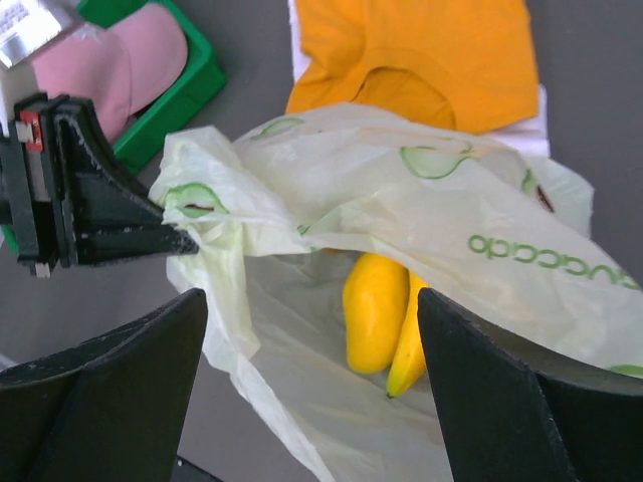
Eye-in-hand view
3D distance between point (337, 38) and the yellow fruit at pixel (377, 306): 286 mm
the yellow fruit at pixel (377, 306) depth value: 354 mm
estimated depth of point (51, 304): 554 mm
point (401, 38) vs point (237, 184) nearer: Point (237, 184)
